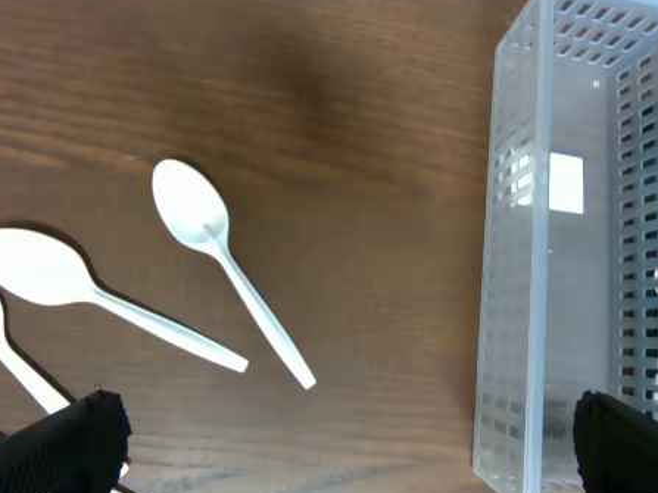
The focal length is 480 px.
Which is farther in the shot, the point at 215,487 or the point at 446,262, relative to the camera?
the point at 446,262

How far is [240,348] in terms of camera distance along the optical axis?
30.4 cm

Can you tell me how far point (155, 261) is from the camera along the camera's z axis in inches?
12.02

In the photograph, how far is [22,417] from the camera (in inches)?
10.95

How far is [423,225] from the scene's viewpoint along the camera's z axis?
33.9cm

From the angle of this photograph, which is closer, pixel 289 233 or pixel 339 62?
pixel 289 233

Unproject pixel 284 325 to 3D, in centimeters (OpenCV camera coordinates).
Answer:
(-2.8, 5.1, 31.1)

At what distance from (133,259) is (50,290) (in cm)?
5.0

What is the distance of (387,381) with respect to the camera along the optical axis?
1.033 feet

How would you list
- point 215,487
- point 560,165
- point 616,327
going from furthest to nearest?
point 560,165 → point 616,327 → point 215,487

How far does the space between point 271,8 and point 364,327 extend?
0.239 metres

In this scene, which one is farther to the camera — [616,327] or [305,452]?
[616,327]

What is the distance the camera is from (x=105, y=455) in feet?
0.293

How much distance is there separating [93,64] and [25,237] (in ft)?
0.401

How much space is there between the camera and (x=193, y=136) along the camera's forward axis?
0.323 metres

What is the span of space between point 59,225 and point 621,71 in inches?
16.76

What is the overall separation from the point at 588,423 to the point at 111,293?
0.914 feet

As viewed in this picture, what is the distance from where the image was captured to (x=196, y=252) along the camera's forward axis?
12.21 inches

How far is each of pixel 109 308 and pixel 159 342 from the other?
3.6 centimetres

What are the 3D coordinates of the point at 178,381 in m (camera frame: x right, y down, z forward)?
(-0.092, 0.083, 0.295)

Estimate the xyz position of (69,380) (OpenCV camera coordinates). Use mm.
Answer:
(-153, 79, 286)

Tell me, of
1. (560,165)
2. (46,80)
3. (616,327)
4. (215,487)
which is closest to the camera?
(215,487)

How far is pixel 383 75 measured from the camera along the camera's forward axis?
35.5 centimetres
